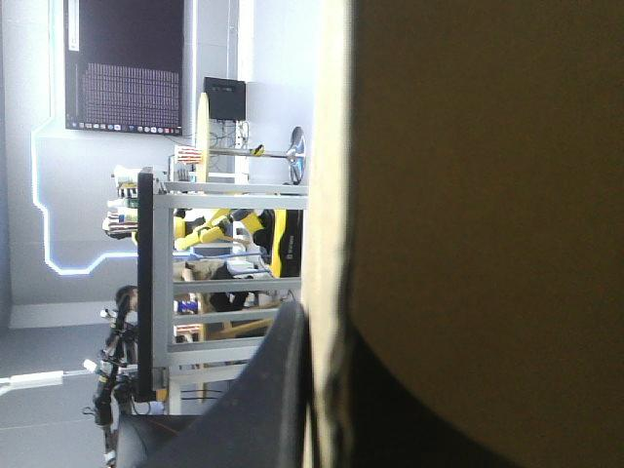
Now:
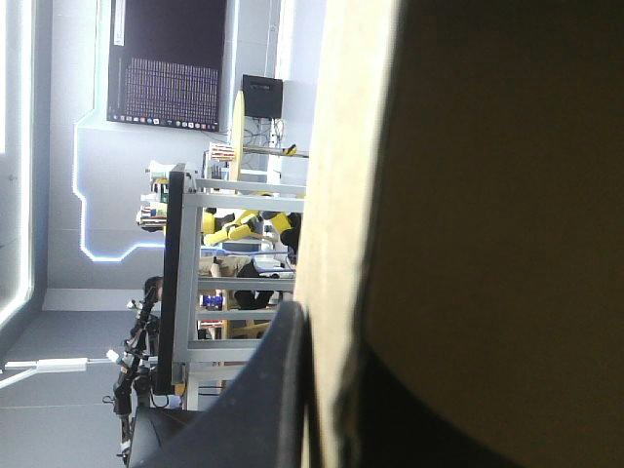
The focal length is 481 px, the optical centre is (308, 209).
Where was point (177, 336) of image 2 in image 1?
[156, 341]
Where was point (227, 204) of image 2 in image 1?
[199, 204]
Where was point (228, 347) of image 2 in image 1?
[208, 349]
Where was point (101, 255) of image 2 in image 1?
[68, 268]
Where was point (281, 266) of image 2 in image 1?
[254, 268]
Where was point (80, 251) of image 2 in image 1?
[45, 264]
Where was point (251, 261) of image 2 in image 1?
[224, 264]
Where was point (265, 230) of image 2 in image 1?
[236, 233]
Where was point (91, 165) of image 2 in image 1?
[51, 174]
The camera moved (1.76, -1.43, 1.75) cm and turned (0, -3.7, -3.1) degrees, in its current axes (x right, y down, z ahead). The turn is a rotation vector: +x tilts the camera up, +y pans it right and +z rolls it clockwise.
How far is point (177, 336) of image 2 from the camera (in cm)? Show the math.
Match in image 1: (156, 341)
Lens distortion: small
With the camera's turn undone = (156, 341) rotated by (0, 3.7, 3.1) degrees = (183, 331)
Parallax in x = 183 − 177 = 6 px, too small to triangulate
Depth by eye ≈ 191.0 cm
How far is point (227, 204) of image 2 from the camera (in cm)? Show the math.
Match in image 1: (199, 204)
Lens distortion: small
With the camera's turn undone = (199, 204) rotated by (0, 3.7, 3.1) degrees = (232, 199)
Parallax in x = 232 − 227 = 5 px, too small to triangulate
Depth by eye ≈ 178.8 cm
